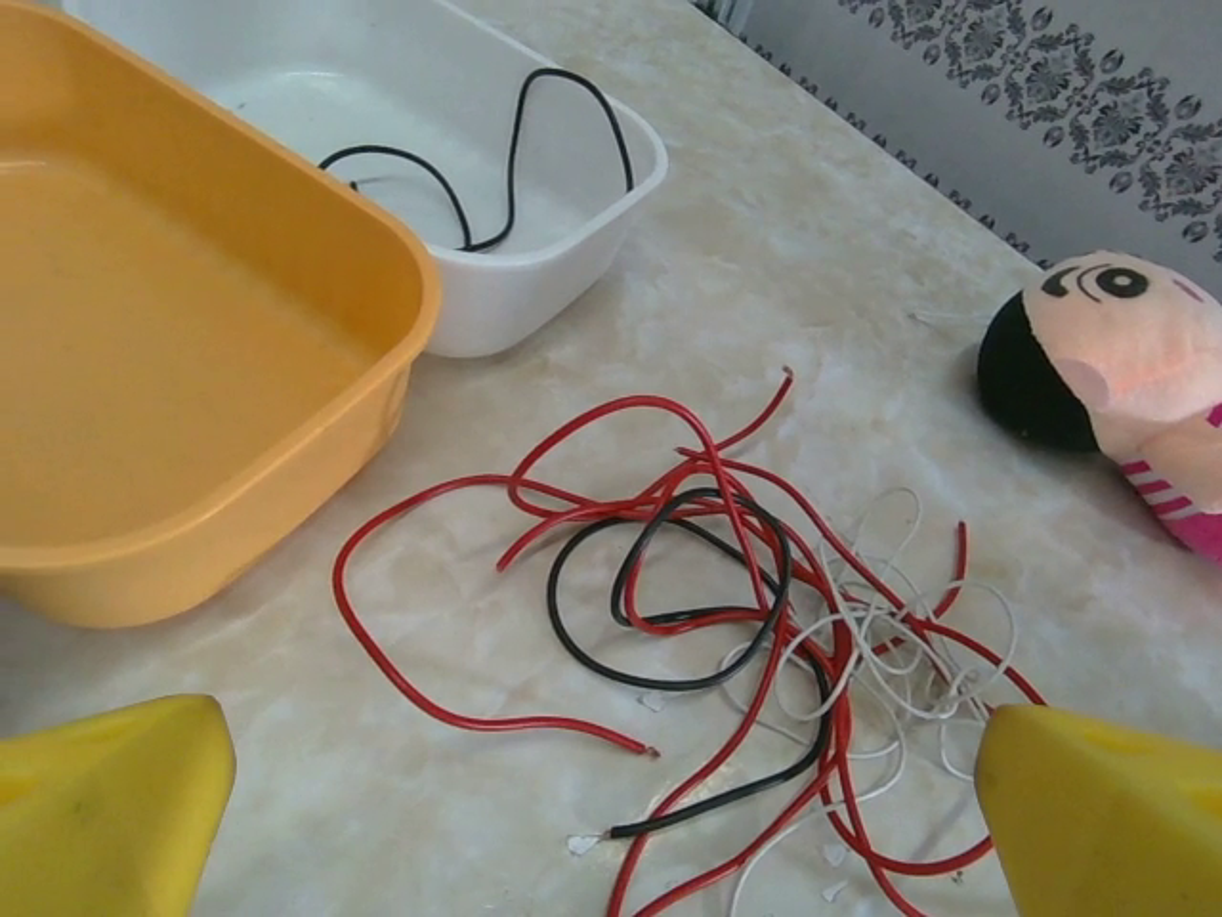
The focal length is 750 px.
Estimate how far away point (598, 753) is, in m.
0.236
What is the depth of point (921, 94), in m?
0.616
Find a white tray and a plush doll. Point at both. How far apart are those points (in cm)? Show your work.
White tray: at (329, 75), depth ≈ 41.5 cm
Plush doll: at (1100, 362), depth ≈ 32.4 cm
Difference in the image plane ≈ 40.7 cm
Depth difference = 41.5 − 32.4 = 9.1 cm
Straight-line distance = √(difference in the image plane² + depth difference²) = √(40.7² + 9.1²) = 41.7 cm
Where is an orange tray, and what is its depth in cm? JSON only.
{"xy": [218, 319], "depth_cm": 29.2}
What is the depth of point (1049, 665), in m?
0.303
